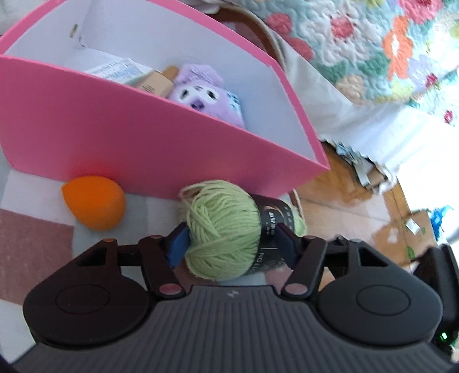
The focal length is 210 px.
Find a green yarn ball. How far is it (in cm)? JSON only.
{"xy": [223, 223], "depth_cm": 13.3}
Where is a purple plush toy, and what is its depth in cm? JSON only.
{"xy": [198, 88], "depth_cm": 23.3}
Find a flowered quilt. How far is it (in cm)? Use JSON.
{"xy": [380, 51], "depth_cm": 25.5}
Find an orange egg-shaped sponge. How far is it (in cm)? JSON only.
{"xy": [96, 200], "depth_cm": 12.3}
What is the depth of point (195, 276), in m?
0.17
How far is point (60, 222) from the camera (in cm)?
12.1
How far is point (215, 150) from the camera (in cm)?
13.9
